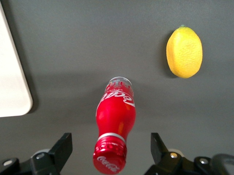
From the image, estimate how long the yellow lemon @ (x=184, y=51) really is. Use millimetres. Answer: 85 millimetres
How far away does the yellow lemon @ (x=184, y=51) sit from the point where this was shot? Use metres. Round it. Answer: 0.22 metres
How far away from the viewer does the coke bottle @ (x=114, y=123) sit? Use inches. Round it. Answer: 5 inches
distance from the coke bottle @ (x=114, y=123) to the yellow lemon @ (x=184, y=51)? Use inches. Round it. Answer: 6 inches
